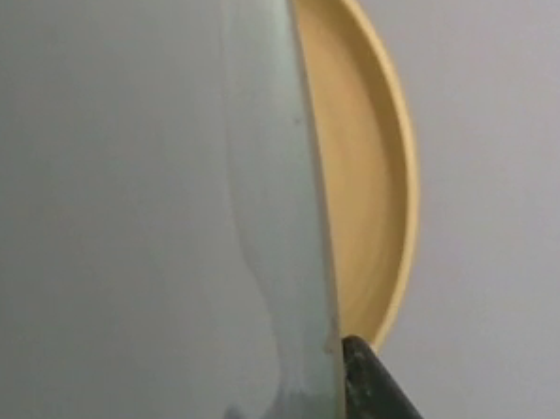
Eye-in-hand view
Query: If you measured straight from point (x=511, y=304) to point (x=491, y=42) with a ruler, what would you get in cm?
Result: about 16.0 centimetres
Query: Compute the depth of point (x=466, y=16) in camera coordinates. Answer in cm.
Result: about 44.6 centimetres
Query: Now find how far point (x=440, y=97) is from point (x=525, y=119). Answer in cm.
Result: about 5.6 centimetres
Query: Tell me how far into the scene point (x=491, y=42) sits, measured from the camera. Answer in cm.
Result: about 44.0 centimetres
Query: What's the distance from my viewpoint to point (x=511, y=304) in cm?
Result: about 46.4 centimetres
